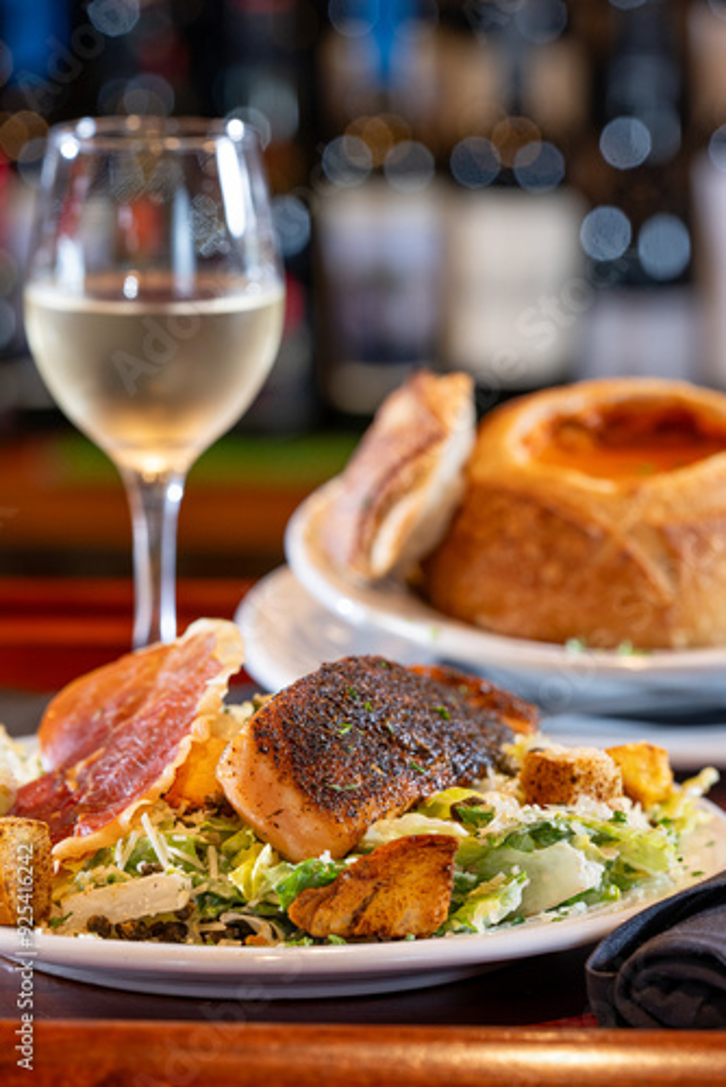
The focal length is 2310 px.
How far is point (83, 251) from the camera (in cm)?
129.5
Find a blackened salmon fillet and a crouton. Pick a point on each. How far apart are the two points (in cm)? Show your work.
Blackened salmon fillet: at (357, 753), depth ≈ 94.0 cm
Crouton: at (383, 892), depth ≈ 88.4 cm
Difference in the image plane ≈ 4.9 cm
Depth difference = 94.0 - 88.4 = 5.6 cm
Distance = √(difference in the image plane² + depth difference²) = √(4.9² + 5.6²) = 7.4 cm
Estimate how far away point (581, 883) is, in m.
0.924
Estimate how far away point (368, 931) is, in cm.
88.8
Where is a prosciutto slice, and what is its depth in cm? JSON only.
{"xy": [127, 735], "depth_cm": 100.3}
